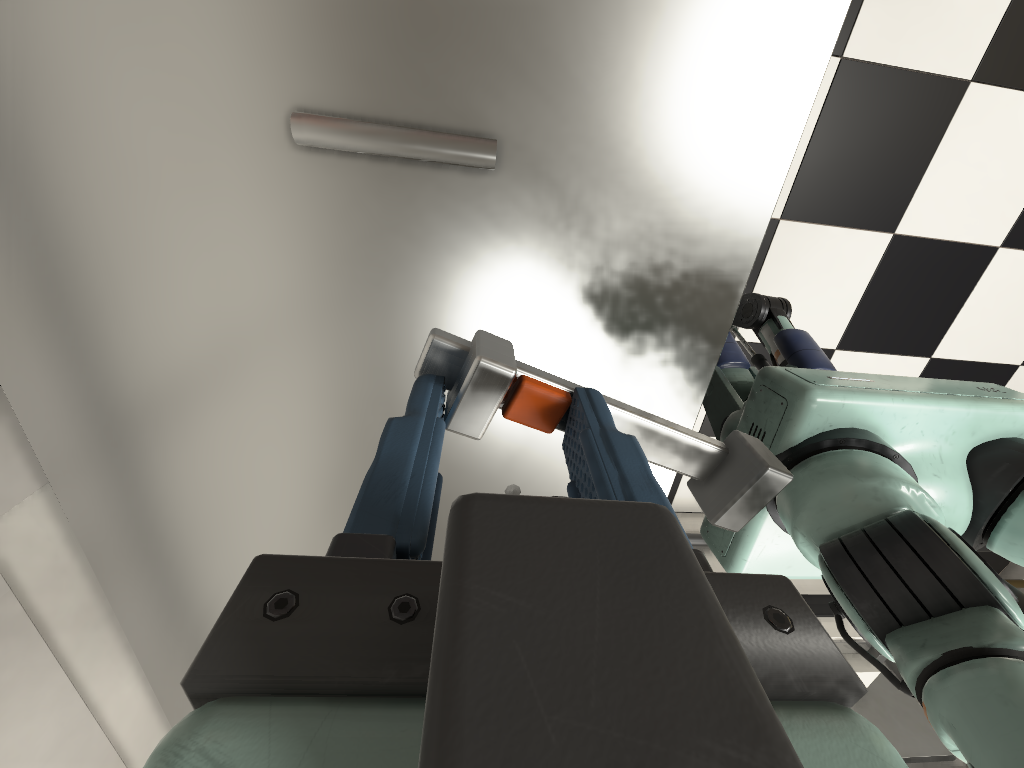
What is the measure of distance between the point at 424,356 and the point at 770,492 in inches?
5.83

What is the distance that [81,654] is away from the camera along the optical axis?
1.740ft

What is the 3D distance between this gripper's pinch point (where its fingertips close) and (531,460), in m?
0.30

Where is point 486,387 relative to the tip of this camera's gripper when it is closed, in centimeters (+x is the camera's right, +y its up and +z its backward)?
(-0.6, 1.0, 2.4)

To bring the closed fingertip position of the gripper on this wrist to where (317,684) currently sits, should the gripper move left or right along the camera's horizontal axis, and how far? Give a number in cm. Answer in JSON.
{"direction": "left", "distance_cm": 2.3}

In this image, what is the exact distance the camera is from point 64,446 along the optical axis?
39.4 cm

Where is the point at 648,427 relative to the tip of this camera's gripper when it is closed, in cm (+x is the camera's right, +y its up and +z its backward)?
(5.8, -0.7, -1.0)

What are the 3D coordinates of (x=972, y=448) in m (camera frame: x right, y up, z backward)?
(0.583, -0.082, -0.516)

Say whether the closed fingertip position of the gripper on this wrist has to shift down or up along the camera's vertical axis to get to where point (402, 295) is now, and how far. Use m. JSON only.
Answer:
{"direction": "up", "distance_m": 0.088}

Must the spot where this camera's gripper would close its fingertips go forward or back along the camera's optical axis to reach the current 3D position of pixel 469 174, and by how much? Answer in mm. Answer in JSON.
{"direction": "forward", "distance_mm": 158}

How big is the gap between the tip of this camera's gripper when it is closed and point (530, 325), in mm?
228

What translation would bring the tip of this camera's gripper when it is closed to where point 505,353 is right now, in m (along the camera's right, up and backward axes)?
(0.000, 0.021, 0.019)

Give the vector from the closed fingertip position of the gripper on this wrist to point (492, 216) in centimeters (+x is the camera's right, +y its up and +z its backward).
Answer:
(-1.4, 14.7, -17.3)

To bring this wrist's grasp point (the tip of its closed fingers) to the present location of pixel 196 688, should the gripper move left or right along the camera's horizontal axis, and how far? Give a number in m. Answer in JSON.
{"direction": "left", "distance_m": 0.037}

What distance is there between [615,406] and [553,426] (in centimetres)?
2.7

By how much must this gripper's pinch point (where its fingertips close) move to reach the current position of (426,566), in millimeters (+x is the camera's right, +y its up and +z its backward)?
(-12, -20, 89)

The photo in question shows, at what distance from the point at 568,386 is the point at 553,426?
0.02 m

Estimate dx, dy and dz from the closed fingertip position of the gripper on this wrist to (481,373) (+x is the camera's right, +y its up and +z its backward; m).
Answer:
(-0.008, 0.014, 0.026)

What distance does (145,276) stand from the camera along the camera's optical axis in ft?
1.08

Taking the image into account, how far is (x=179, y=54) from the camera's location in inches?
10.64
